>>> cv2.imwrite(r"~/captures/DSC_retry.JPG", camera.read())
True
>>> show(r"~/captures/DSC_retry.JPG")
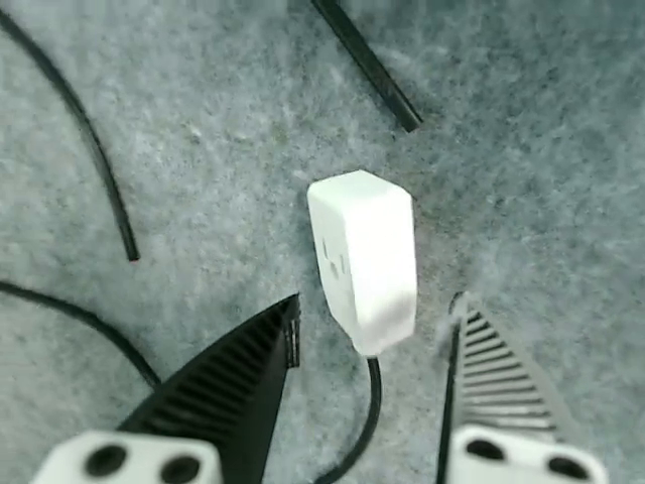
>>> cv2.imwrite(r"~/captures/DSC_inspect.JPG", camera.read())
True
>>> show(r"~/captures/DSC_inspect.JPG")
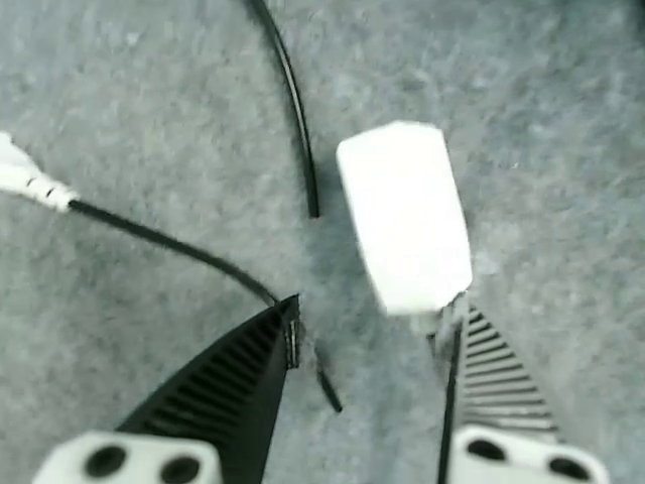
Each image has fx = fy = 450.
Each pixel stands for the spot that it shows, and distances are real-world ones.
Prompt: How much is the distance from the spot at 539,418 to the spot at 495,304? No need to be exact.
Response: ~7 centimeters

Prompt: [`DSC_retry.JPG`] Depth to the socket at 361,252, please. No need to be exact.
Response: ~12 centimeters

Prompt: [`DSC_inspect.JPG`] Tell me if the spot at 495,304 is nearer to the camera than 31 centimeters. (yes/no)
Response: yes

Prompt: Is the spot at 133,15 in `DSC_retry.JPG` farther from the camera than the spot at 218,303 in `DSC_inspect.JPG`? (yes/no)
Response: no

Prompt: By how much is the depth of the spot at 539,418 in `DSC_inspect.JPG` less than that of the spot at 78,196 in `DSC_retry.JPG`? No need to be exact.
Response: 8 centimeters

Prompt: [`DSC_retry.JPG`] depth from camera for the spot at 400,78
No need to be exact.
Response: ~13 centimeters

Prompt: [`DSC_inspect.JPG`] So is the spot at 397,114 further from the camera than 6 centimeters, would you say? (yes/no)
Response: yes

